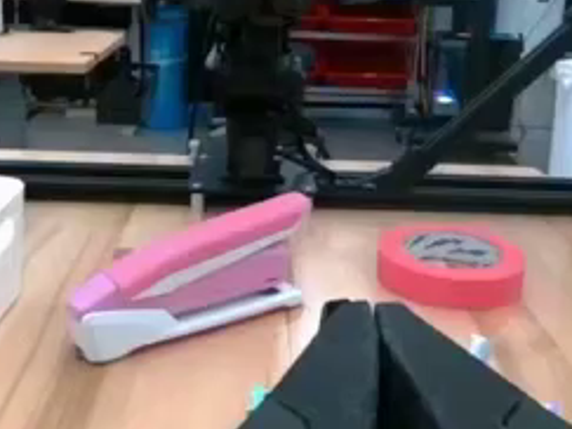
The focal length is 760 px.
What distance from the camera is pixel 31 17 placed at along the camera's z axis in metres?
2.64

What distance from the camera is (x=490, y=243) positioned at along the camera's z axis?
636 millimetres

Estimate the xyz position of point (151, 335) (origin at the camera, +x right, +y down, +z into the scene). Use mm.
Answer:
(-85, 77, 486)

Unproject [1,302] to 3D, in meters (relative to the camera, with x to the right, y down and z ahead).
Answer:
(-0.190, 0.059, 0.515)

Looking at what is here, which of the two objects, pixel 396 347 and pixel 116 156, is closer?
pixel 396 347

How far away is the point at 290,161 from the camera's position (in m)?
0.81

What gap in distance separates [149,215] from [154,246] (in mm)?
245

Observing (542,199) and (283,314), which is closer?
(283,314)

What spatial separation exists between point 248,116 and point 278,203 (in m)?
0.22

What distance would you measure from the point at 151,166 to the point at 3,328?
13.52 inches

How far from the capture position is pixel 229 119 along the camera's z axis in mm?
746

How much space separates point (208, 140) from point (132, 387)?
0.42m

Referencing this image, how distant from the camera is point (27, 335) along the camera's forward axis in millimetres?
504

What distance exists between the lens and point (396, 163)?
0.76 m

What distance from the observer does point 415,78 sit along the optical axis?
15.329ft

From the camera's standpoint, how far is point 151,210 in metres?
0.74

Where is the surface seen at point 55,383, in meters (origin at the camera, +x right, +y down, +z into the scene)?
(-0.135, 0.099, 0.450)

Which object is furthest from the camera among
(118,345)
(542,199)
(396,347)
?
(542,199)

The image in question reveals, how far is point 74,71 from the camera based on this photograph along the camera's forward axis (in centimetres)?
201.3

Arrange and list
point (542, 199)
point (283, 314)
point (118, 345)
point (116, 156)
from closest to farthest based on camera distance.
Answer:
point (118, 345), point (283, 314), point (542, 199), point (116, 156)

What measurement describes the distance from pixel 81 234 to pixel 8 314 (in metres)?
0.16

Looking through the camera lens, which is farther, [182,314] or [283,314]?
[283,314]

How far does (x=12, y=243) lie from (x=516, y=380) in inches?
13.64
